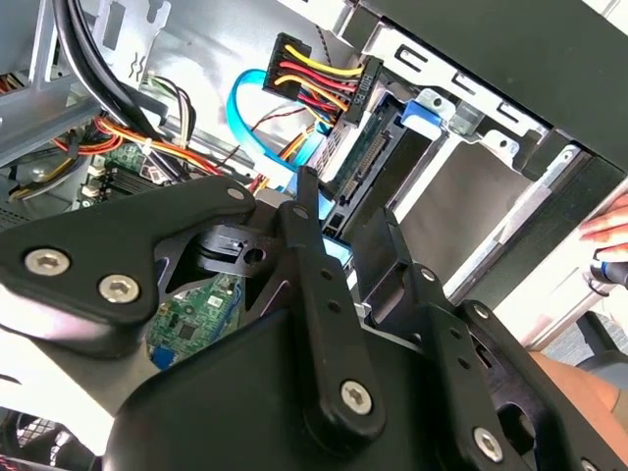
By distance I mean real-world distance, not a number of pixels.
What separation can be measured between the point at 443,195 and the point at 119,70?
0.758ft

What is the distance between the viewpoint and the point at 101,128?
0.236 m

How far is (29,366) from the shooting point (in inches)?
2.48

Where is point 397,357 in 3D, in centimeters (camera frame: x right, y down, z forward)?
(1.9, 2.8, 8.7)

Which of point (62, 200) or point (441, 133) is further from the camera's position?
point (62, 200)

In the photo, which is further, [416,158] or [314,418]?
[416,158]

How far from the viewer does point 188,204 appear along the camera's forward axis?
0.096m

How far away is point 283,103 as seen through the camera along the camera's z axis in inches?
12.18

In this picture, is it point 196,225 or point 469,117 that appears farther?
point 469,117

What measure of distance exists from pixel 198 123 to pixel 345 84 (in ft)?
0.686

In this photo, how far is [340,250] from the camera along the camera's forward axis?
194 millimetres

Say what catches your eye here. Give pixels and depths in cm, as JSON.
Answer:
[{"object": "black power plug", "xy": [364, 92], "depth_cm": 13.9}]

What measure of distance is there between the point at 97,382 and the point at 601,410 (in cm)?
48.0

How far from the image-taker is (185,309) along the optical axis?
399mm

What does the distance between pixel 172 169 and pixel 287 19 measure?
0.137m

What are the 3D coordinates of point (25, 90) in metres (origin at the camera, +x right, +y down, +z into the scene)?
(-0.142, -0.070, 0.189)

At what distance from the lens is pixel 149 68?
0.972ft

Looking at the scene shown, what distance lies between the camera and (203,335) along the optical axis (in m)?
0.417
